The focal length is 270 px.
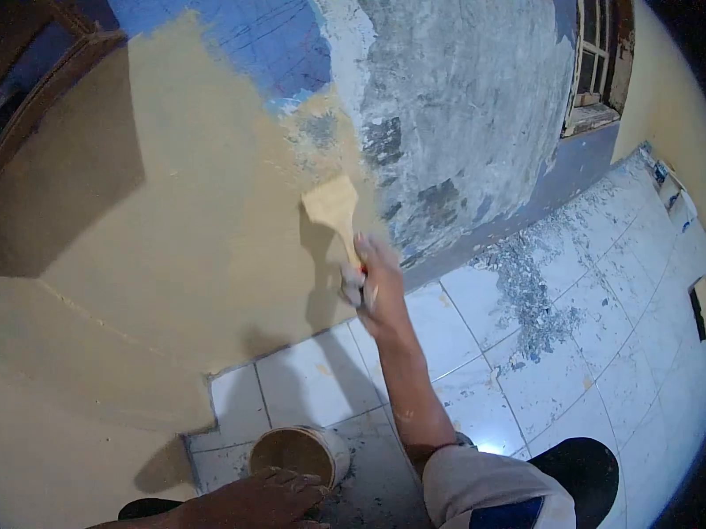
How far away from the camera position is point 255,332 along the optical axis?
64.7cm

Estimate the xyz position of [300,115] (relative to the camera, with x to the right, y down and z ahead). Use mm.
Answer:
(-58, -180, 287)

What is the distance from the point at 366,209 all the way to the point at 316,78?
0.239 meters

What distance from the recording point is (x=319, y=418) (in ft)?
2.017

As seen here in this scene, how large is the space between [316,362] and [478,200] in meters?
0.583

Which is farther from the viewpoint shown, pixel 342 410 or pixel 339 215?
pixel 342 410

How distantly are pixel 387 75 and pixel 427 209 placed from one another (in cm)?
29.1

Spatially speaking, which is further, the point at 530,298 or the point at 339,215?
the point at 530,298

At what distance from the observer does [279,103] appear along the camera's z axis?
26.3 cm

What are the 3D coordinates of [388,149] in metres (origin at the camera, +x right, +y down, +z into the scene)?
(0.056, -0.171, 0.377)

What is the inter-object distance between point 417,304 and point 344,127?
556mm

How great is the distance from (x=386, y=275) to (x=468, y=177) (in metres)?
0.332

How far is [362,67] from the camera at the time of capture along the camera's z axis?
0.862ft

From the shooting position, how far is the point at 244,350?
2.253 ft

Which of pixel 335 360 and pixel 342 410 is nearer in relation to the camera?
pixel 342 410

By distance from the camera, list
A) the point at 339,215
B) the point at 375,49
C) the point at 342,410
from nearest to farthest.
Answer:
the point at 375,49, the point at 339,215, the point at 342,410

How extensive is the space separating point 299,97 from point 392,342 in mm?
308

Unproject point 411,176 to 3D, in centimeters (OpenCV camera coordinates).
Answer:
(10.2, -14.9, 43.9)

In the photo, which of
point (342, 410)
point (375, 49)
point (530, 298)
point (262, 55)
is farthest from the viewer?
point (530, 298)

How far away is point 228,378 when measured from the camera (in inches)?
27.67

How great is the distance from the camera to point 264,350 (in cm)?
72.0

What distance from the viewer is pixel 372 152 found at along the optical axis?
1.216ft

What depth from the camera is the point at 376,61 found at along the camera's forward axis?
26.2 centimetres
